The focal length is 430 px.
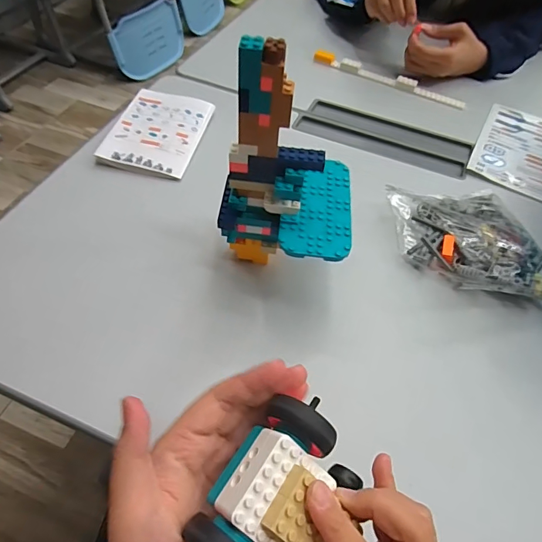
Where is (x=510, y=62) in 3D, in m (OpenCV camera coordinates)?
(0.393, -0.342, 0.701)

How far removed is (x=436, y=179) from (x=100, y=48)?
5.441 ft

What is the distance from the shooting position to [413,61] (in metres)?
0.665

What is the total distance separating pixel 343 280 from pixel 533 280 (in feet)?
0.615

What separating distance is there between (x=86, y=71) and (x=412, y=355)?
5.302 ft

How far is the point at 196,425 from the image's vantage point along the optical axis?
0.755 ft

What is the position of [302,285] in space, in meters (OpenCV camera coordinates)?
(0.033, 0.015, 0.437)

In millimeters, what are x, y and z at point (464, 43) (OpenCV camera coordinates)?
(287, -337, 634)

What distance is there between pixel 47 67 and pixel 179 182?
1.415 m

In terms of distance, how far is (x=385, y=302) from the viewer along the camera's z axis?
43.1cm

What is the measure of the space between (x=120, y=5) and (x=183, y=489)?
2.408 meters

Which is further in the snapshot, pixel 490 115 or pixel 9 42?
pixel 9 42

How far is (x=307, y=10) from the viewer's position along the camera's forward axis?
80.1 cm

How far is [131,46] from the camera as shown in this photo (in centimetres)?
151.7

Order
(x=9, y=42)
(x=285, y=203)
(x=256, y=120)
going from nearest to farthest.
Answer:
(x=256, y=120) < (x=285, y=203) < (x=9, y=42)

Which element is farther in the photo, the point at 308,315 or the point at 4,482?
the point at 4,482

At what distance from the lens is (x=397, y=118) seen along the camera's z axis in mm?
643

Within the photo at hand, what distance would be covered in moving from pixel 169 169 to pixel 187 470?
0.377m

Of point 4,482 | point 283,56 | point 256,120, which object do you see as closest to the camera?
point 283,56

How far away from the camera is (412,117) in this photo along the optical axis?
64.3cm

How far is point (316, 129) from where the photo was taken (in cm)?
59.9

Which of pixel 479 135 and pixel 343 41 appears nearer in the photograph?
pixel 479 135

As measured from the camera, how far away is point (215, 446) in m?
0.239
